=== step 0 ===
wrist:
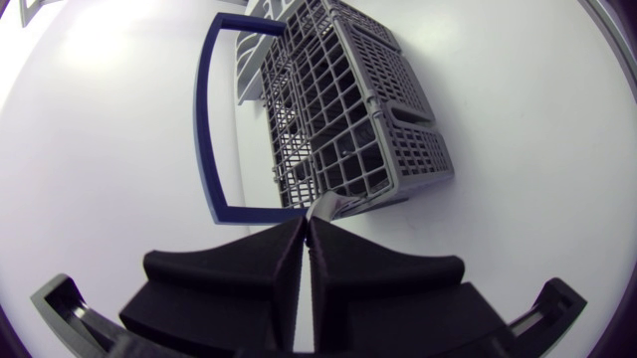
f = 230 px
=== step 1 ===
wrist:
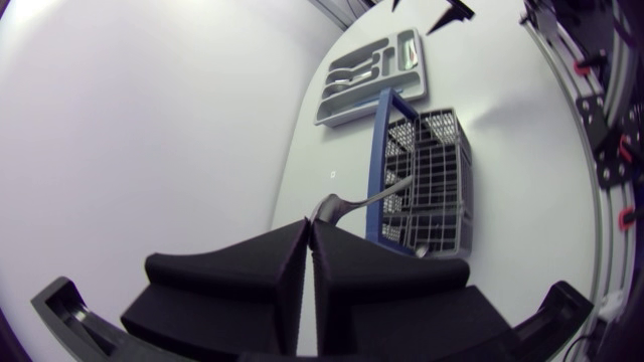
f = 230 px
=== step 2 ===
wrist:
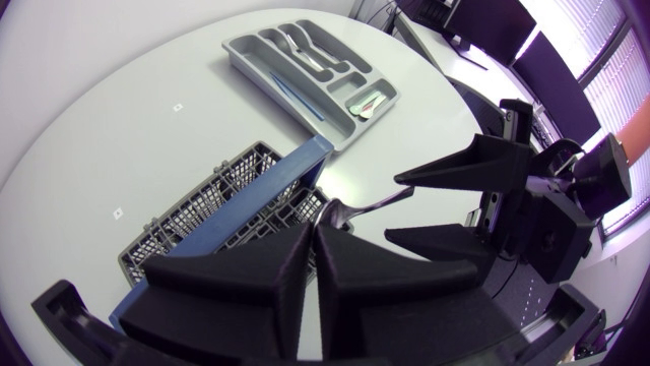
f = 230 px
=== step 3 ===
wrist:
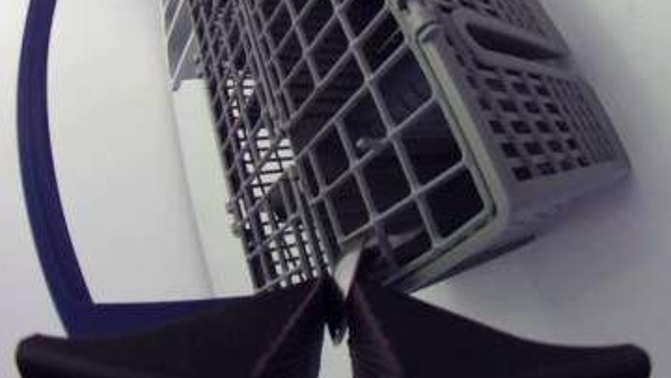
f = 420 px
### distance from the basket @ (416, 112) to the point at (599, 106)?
Around 11.3 cm.

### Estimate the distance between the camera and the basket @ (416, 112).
Around 10.3 cm.

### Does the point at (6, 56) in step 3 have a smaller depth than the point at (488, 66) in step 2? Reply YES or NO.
YES.

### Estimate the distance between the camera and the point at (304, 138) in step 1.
Around 83.0 cm.

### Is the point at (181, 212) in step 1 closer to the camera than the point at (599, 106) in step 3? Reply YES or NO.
NO.

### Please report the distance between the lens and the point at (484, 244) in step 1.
Around 27.6 cm.

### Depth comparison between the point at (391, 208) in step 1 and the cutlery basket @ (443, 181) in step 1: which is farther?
The point at (391, 208) in step 1.

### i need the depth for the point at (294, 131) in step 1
Around 91.1 cm.

